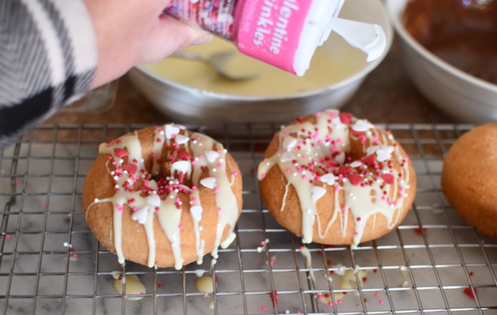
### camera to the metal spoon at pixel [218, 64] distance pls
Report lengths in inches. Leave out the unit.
19.5

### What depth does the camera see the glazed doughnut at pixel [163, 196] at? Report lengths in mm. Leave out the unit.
392

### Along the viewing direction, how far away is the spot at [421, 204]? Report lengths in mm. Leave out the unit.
452

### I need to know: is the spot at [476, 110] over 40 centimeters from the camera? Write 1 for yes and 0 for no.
1

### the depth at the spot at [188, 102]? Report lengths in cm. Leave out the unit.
45.8

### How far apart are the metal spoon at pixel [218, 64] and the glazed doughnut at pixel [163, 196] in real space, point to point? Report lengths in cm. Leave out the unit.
13.5

